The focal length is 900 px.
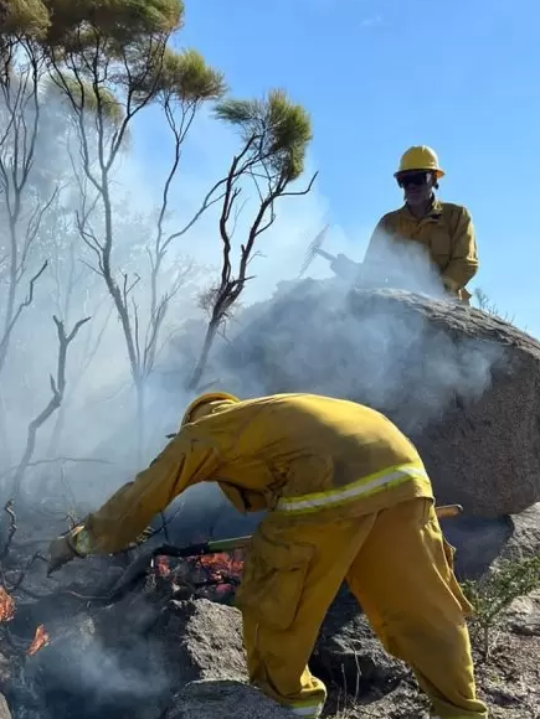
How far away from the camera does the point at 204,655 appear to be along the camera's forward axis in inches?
150

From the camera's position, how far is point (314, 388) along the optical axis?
5.64m

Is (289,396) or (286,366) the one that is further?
(286,366)

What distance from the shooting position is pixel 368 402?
18.0 feet

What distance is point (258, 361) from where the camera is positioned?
603 cm

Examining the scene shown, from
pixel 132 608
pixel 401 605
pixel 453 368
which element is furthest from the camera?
pixel 453 368

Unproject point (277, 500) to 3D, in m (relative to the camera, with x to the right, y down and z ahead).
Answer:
(0.03, 0.58, 3.62)

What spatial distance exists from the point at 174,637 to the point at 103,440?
3.45 m

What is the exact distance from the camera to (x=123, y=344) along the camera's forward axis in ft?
31.2

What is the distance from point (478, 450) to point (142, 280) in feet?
18.4

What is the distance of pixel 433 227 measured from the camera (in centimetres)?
651

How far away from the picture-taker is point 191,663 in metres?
3.75

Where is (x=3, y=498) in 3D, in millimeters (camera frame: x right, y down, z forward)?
(-1813, 949, 5952)

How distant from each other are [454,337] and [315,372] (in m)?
0.87

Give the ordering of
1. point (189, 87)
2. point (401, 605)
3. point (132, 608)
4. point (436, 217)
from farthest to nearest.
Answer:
point (189, 87)
point (436, 217)
point (132, 608)
point (401, 605)

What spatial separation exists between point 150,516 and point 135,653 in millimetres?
838

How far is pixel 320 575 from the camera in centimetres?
341

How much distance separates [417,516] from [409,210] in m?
3.43

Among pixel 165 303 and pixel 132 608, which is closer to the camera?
pixel 132 608

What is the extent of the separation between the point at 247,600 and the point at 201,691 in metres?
0.48

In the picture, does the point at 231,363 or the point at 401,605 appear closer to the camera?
the point at 401,605

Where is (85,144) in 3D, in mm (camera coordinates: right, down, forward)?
(-1500, -1733, 7333)

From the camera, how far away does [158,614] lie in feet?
13.5
